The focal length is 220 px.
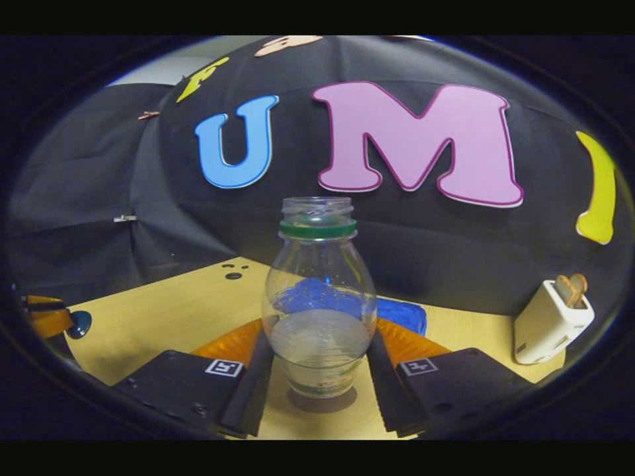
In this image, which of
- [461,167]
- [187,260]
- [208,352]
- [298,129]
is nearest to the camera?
[208,352]

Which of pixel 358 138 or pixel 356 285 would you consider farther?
pixel 358 138

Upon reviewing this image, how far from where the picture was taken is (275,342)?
0.099 meters

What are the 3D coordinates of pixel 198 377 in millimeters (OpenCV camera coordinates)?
(-47, 60, 58)

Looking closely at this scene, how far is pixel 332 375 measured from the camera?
100mm

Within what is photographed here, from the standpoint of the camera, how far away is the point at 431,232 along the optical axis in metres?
0.374

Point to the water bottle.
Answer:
(318, 297)

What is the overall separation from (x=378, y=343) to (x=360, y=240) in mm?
360

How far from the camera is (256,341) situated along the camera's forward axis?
0.103 meters

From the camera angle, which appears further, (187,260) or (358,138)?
(187,260)

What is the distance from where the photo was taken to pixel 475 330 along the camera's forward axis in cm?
31.6

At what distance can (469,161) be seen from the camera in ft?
0.941

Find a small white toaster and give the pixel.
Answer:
[550,320]

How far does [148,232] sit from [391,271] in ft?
2.518

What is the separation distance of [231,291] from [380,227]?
407 mm

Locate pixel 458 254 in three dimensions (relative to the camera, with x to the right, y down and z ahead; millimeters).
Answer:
(274, 30, 360)

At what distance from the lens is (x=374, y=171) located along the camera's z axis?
37.9 centimetres

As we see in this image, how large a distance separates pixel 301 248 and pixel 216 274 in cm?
62.7

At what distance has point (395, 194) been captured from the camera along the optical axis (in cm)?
38.0

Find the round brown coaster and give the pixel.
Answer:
(321, 401)
